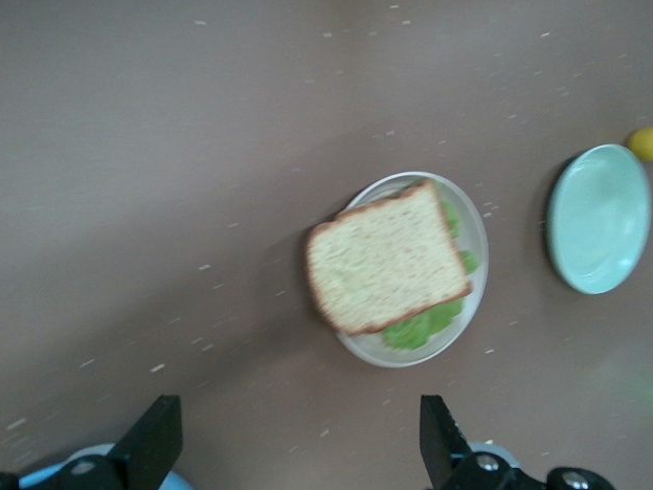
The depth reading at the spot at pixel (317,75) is thirty-eight centimetres.
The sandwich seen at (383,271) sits thirty-six centimetres from the camera.
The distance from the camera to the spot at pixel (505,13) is forty-seven centimetres.
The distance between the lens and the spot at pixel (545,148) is fifty-one centimetres.
